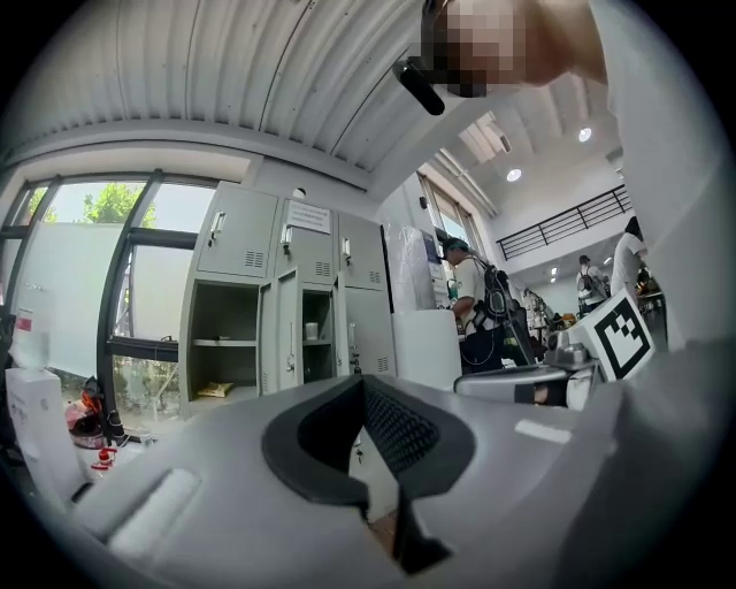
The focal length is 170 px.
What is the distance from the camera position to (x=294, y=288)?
46.5cm

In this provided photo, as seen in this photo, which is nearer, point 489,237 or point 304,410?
point 304,410

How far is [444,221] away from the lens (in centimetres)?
404.8

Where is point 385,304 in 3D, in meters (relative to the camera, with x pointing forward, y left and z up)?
(0.914, -0.115, -0.066)

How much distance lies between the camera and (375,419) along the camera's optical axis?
89 millimetres

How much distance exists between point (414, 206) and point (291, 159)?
180.0 centimetres

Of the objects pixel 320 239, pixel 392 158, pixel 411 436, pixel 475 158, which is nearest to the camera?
pixel 411 436

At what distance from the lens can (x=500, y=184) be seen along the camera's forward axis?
4502mm

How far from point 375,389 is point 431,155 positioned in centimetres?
192.4

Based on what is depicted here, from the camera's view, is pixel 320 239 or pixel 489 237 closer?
pixel 320 239

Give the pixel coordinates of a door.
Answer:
(282, 334)

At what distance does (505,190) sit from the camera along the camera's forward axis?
4677mm

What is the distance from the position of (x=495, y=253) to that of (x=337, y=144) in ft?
21.525

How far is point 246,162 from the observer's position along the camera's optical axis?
1.103m

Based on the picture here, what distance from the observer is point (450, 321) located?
1092 millimetres

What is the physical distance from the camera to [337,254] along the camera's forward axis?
825 mm

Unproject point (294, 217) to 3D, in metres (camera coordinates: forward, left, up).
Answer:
(0.742, 0.322, 0.344)

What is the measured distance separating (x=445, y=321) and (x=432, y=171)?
4734 mm
